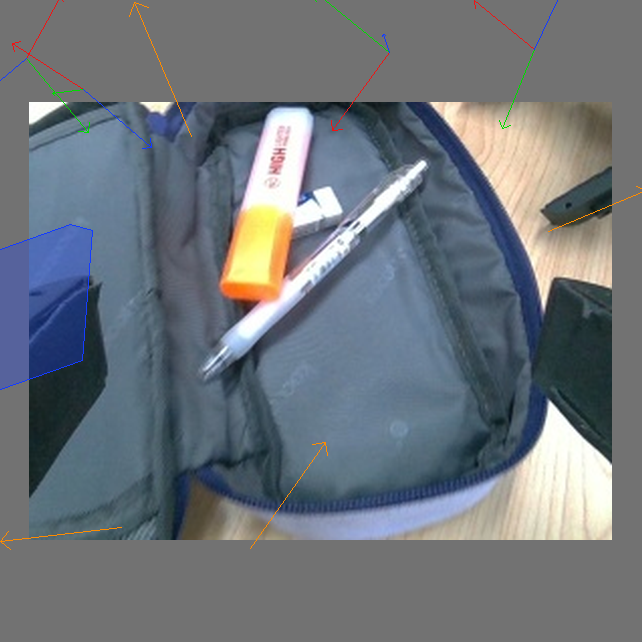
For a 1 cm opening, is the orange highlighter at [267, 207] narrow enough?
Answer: No
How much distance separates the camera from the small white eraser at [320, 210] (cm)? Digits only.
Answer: 21.2
